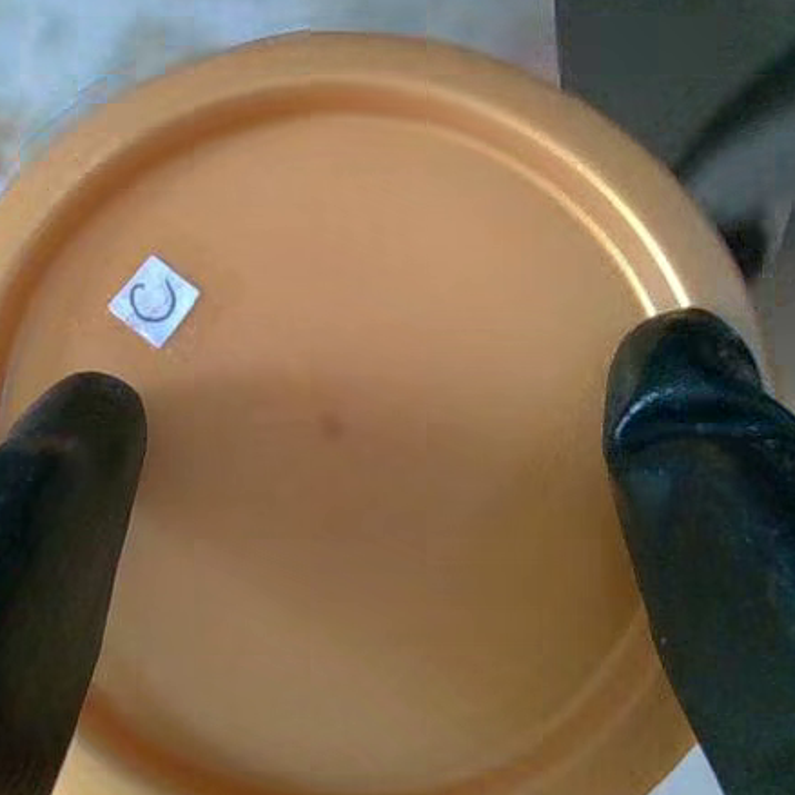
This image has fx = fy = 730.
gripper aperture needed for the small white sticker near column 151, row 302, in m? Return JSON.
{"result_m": 0.011}
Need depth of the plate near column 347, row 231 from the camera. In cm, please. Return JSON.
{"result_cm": 11.4}
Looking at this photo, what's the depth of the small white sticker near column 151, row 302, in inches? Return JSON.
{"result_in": 4.4}
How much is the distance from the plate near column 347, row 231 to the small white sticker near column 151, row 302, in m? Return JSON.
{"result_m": 0.032}
